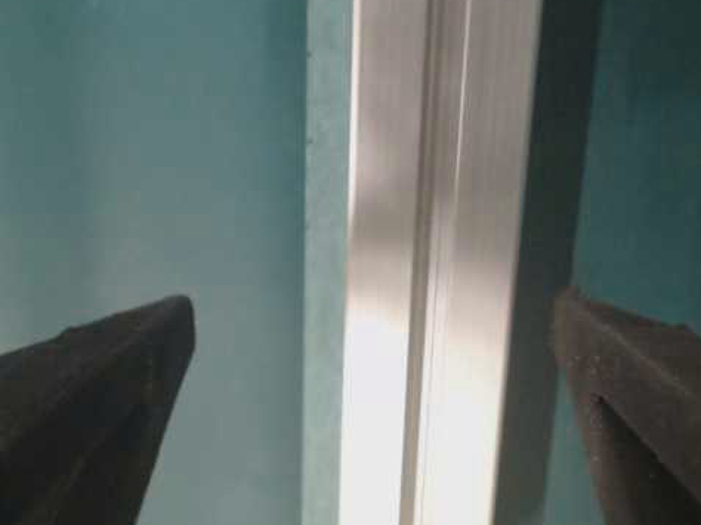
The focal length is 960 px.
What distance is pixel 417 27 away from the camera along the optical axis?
0.468ft

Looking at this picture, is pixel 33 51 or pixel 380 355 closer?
pixel 380 355

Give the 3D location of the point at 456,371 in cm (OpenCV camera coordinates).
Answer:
(1.8, 1.9, 16.3)

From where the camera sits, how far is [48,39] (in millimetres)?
206

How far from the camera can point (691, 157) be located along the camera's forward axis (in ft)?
0.686

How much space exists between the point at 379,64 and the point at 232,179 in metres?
0.077

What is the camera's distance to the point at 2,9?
0.670 feet

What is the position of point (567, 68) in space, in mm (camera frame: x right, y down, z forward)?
(45, -41, 204)

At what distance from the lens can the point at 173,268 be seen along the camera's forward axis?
0.731 ft

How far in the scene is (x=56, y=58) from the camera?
0.680 feet

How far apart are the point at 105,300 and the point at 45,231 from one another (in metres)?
0.021

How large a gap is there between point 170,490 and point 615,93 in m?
0.144

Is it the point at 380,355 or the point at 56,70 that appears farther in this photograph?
the point at 56,70

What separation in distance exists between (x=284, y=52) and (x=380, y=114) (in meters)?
0.065

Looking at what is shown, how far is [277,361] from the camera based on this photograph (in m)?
0.230

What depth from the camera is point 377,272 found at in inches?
6.14

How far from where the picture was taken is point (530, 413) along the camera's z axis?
0.232 m

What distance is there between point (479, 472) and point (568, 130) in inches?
3.14

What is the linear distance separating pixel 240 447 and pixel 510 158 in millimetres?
121

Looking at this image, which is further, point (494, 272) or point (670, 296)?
point (670, 296)

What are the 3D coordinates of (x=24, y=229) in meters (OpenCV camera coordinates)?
(-0.075, -0.007, 0.221)
